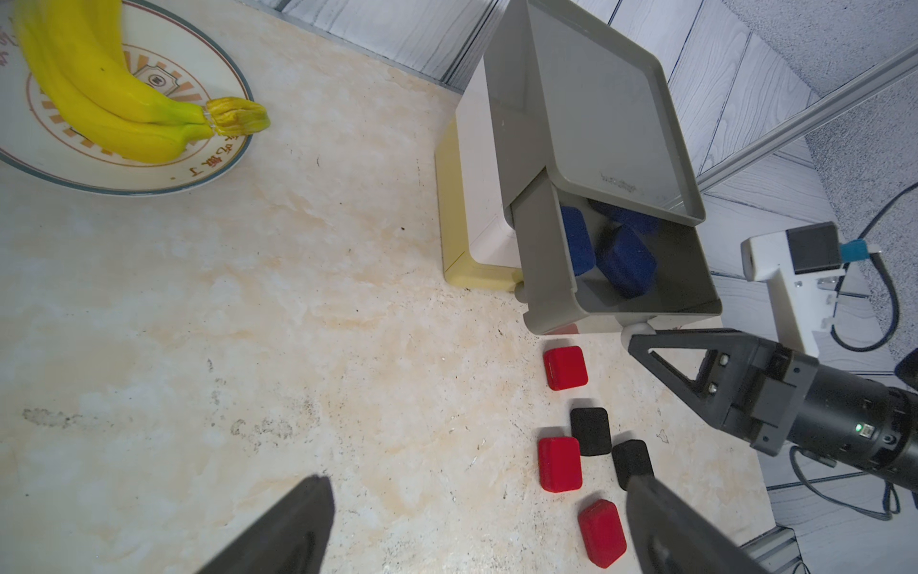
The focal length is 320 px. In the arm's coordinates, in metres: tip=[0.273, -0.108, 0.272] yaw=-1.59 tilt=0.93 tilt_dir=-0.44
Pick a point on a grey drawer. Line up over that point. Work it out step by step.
Grey drawer: pixel (546, 259)
Spot straight below the gripper: (343, 447)
Error right in the image ≈ 0.103 m
Error up in the image ≈ 0.126 m
Image right, in the arm's axes = (cos(yaw), sin(yaw)) = (cos(-1.59), sin(-1.59)) = (-0.019, -1.000)
Image up, in the arm's axes = (-sin(yaw), cos(yaw)) = (1.000, -0.019)
Move = error right · image right + error up · image up = 0.103 · (-0.019, -1.000) + 0.126 · (1.000, -0.019) = (0.124, -0.105) m
New position = tip + move = (0.273, -0.108) + (0.124, -0.105) = (0.397, -0.213) m
Distance to move = √(0.124² + (-0.105)²) = 0.162 m
Lined up before moving (within 0.02 m)? 0.162 ≥ 0.02, so no
